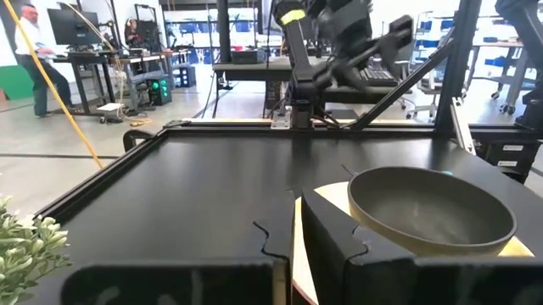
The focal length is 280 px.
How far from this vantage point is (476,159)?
1.837ft

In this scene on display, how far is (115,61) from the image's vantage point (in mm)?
3762

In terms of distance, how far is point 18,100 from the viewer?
5001mm

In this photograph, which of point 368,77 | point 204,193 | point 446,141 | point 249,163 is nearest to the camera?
point 204,193

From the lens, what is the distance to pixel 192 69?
16.707 ft

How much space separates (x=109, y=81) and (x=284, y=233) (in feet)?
15.534

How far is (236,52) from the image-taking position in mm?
1145

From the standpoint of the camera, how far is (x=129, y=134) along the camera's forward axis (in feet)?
2.196

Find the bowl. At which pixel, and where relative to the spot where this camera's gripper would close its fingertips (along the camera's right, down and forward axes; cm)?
[432,207], offset (17.6, 4.3, 21.1)

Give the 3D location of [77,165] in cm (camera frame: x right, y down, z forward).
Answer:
(-184.8, 10.1, 256.4)

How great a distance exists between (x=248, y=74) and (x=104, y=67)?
12.199 feet

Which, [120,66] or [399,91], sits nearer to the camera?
[399,91]

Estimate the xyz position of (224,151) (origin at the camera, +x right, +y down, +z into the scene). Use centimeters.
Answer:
(-11.3, -0.8, 63.1)

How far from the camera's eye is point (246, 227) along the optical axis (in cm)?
37.7

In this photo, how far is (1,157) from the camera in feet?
9.032

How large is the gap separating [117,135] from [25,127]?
5.263 feet

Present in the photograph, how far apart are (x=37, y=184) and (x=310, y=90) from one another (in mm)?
2608

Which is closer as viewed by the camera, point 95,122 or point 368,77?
point 368,77
